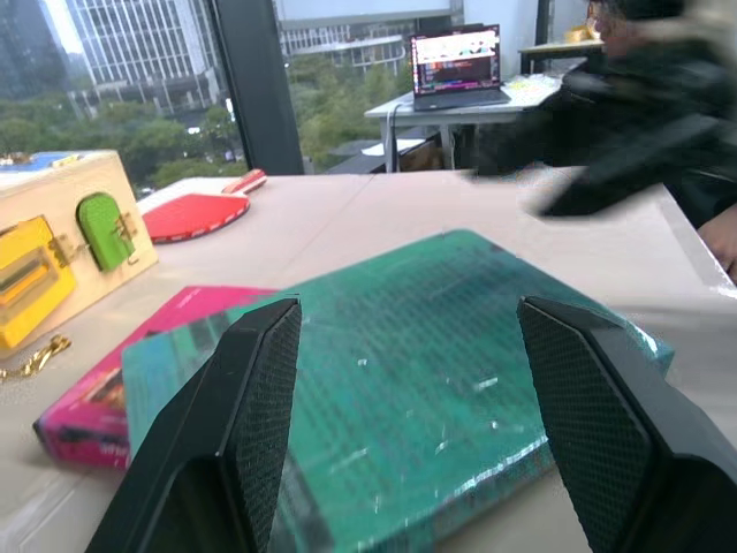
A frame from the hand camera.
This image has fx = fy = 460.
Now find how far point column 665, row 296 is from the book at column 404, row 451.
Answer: The actual distance between the book at column 404, row 451 and point column 665, row 296 is close to 258 mm.
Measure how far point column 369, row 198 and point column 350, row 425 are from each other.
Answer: A string stretched from point column 369, row 198 to point column 350, row 425 would measure 448 mm.
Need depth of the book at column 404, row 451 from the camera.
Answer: In this image, the depth of the book at column 404, row 451 is roughly 181 mm.
